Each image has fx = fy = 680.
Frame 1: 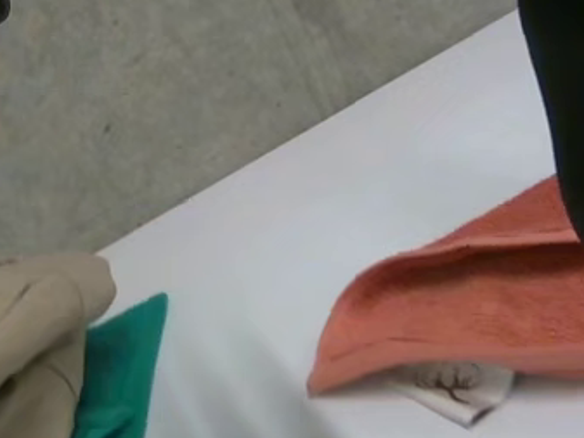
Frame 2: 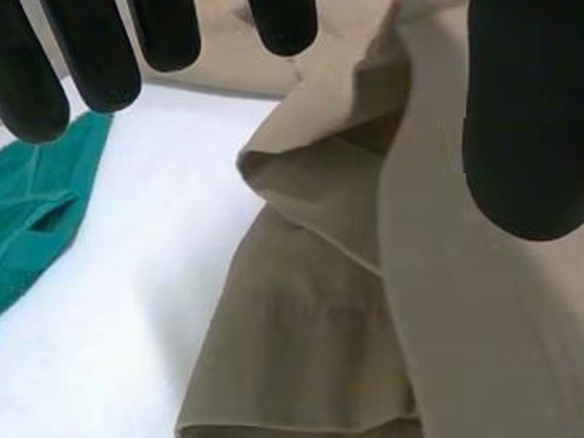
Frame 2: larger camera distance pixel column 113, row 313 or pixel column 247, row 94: Pixel column 247, row 94
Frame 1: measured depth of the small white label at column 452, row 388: 0.283 m
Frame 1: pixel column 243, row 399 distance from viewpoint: 0.338 m
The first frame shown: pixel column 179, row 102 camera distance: 0.648 m
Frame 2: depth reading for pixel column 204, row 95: 0.405 m
